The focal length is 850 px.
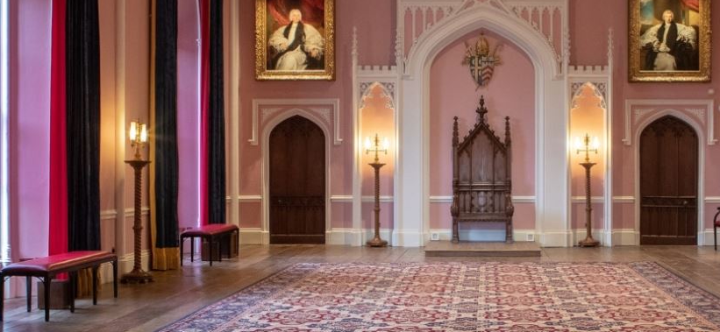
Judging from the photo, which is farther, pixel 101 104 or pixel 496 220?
pixel 496 220

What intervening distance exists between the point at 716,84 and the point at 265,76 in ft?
26.7

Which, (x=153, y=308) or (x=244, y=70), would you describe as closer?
(x=153, y=308)

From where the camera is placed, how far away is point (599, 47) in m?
14.9

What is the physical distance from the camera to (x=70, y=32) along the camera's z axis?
945 centimetres

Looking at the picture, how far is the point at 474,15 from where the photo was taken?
48.6 feet

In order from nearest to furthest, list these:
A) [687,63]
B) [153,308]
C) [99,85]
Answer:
[153,308], [99,85], [687,63]

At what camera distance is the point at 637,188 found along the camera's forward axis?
14.9 meters

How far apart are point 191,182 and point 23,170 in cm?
462

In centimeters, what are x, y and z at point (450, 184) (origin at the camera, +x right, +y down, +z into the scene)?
(164, 33, 1531)

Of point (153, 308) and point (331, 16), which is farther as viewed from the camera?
point (331, 16)

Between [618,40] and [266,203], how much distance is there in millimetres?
7027

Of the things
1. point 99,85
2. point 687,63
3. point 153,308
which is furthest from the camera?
point 687,63

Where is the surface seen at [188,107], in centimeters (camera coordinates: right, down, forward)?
(-275, -97, 1443)

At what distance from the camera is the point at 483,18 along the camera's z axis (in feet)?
48.6

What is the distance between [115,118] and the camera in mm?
10722

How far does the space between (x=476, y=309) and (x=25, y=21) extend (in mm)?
5700

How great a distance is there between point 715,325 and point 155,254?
7.47 metres

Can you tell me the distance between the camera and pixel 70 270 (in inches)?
321

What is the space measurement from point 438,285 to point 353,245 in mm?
5533

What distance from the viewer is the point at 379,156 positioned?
15316 mm

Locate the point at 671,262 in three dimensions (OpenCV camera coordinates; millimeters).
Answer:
(4520, 1410, 11947)

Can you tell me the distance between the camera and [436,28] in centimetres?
1492
